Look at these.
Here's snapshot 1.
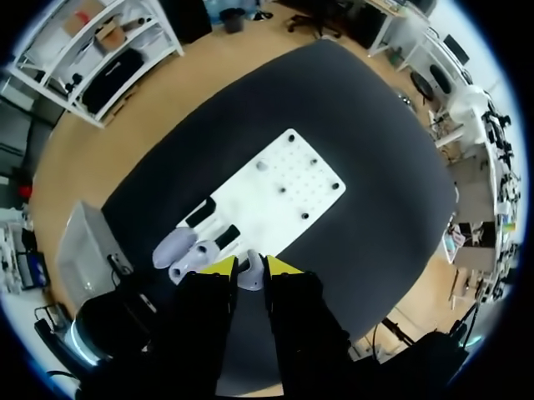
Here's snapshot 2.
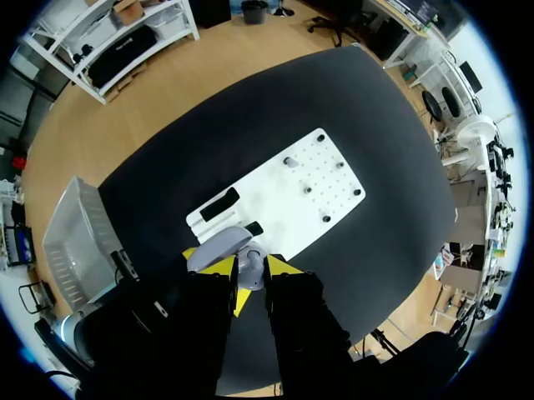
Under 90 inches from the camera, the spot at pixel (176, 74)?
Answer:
Yes.
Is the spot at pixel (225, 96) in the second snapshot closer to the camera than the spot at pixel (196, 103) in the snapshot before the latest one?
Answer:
Yes.
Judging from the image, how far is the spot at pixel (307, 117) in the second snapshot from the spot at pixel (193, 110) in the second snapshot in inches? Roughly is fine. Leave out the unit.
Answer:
9
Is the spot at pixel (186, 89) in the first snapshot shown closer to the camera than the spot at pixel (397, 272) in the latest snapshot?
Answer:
No.
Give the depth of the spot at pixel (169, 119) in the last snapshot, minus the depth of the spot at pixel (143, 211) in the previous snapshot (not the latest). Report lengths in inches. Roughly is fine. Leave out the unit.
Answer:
30
